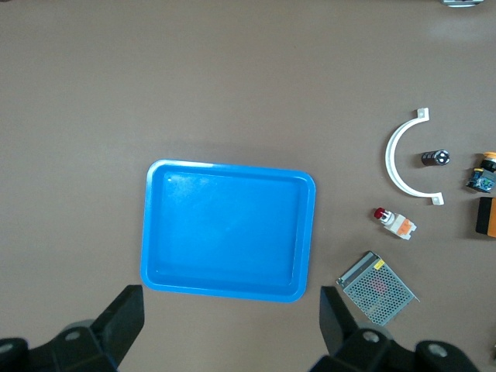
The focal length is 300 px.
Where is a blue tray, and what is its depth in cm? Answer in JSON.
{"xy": [228, 228], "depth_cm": 62.4}
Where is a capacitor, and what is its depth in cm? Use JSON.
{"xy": [439, 156], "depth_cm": 56.9}
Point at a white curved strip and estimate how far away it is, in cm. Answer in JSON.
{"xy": [422, 112], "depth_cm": 59.5}
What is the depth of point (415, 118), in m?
0.594
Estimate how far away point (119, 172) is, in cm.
62.2
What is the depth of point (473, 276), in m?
0.630
